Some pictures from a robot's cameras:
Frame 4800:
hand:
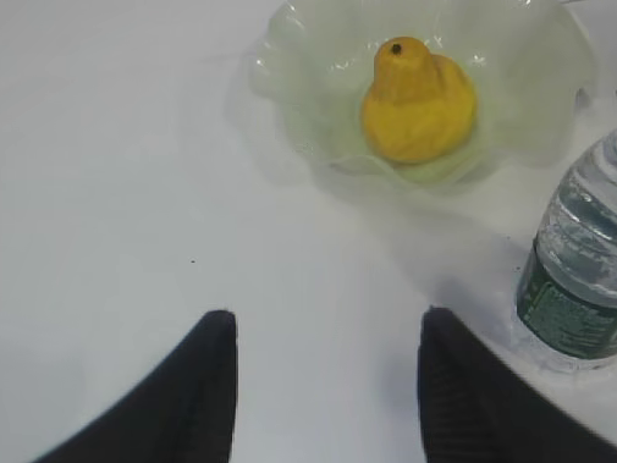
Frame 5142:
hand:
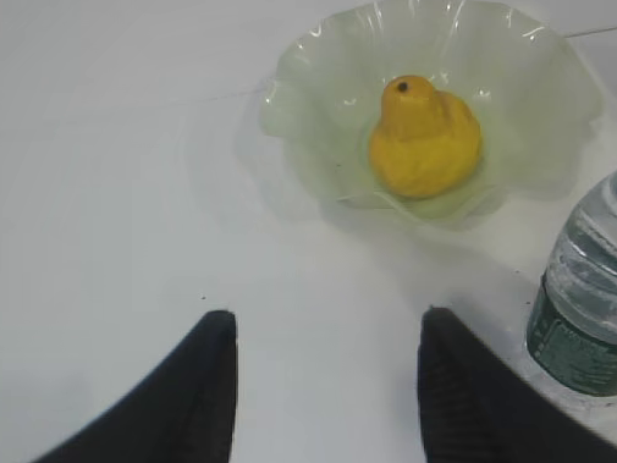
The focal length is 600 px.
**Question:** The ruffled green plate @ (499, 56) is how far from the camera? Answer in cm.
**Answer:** ~44.0 centimeters

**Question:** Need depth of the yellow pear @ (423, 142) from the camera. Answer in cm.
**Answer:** ~36.4 centimeters

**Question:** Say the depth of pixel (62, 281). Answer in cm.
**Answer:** ~40.1 centimeters

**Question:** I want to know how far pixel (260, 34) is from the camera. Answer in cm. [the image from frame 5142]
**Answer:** ~54.0 centimeters

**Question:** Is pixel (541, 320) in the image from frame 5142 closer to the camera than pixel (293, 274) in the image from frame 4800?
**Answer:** yes

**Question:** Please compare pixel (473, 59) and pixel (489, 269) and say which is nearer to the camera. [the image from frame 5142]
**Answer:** pixel (489, 269)

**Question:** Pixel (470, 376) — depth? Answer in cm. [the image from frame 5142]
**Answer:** ~9.2 centimeters

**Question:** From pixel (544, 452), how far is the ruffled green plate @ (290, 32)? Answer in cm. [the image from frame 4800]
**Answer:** ~39.5 centimeters

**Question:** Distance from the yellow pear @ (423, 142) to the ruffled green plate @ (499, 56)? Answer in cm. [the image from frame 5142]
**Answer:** ~12.9 centimeters

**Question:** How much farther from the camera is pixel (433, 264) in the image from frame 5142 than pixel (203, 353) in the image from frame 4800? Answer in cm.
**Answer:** 27.9 centimeters

